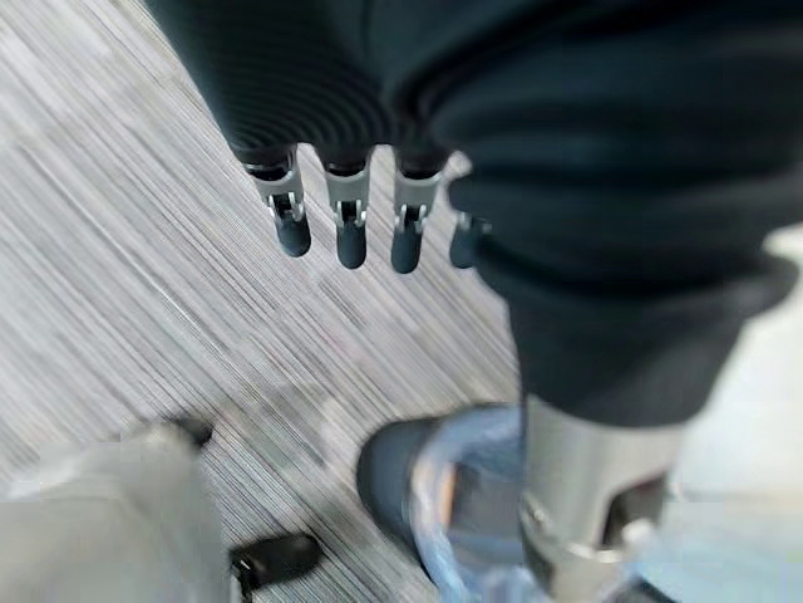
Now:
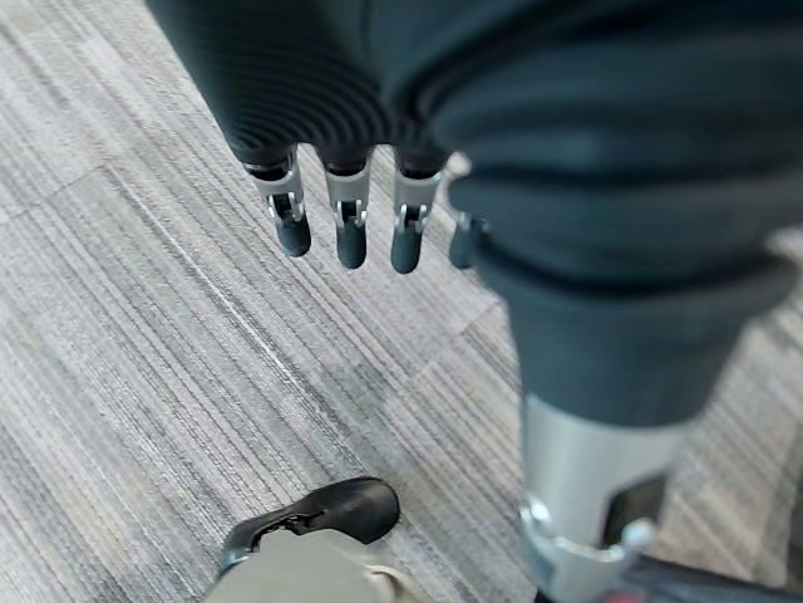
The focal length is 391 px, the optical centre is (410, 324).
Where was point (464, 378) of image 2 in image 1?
[329, 299]
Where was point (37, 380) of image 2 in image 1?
out of view
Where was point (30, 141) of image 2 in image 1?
out of view
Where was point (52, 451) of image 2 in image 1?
out of view
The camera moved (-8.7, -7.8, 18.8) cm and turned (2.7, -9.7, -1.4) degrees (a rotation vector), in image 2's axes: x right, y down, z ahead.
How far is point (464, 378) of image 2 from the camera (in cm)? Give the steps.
In image 1: (329, 299)
Lens distortion: small
Without the rotation = (329, 299) rotated by (-2.7, 9.7, 1.4) degrees = (397, 317)
Disparity in x = 397 − 464 = -67 px
Pixels from centre = 397 − 410 = -13 px
Depth = (focal length × move right − pixels from centre × move ahead) / disparity = (391 × (-8.7) − (-13) × 18.8) / (-67) = (-3401.7 − (-244.4)) / (-67) = -3157.3 / (-67) = 47.1 cm
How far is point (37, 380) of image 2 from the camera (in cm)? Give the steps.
In image 1: out of view, so can't triangulate
Depth by eye ≈ 43.2 cm
